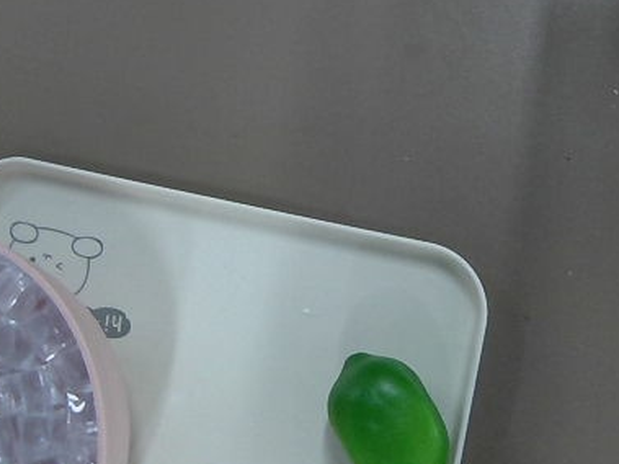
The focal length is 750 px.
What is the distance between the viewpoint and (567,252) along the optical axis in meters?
0.389

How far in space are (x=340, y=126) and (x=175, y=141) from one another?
0.321ft

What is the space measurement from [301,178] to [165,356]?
0.123 metres

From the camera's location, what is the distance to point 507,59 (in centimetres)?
40.7

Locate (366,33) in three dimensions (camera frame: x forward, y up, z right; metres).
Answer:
(0.426, 0.114, 0.033)

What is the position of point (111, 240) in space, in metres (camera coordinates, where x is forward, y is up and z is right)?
(0.441, -0.005, -0.113)

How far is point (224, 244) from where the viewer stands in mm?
427

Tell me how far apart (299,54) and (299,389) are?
188 millimetres

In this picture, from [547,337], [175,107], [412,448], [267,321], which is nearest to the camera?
[412,448]

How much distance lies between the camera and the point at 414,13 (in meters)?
0.421

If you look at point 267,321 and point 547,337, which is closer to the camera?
point 547,337

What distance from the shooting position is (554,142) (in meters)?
0.397

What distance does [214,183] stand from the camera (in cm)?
43.4

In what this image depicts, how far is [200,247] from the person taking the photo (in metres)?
0.430

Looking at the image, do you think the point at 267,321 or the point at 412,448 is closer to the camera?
the point at 412,448

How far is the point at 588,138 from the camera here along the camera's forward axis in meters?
0.393

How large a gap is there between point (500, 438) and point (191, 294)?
0.593 ft

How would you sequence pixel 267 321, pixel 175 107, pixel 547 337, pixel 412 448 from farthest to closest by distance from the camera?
pixel 175 107, pixel 267 321, pixel 547 337, pixel 412 448

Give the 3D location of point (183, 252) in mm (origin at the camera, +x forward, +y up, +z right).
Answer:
(432, -11, -71)

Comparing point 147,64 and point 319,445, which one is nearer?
point 319,445

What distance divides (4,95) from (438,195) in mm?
274

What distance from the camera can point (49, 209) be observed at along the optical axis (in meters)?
0.452

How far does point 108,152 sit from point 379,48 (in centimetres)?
17.1
